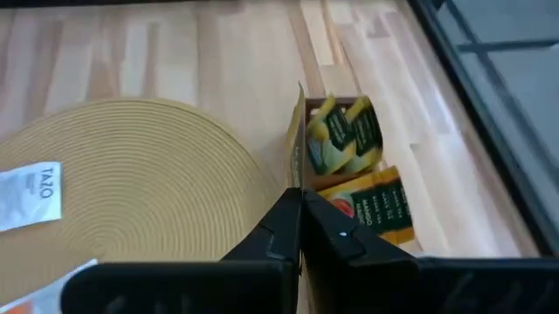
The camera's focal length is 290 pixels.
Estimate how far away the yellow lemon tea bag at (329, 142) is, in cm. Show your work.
Physical span ≈ 6.1 cm
Opposite edges: (316, 115), (341, 166)
Span in the image = √((341 − 316)² + (166 − 115)²) = 57 px
Depth = focal length × physical span ÷ span in the image = 290 × 6.1 ÷ 57 = 31.0 cm
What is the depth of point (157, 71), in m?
0.38
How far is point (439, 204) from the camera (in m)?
0.32
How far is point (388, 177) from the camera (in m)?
0.26
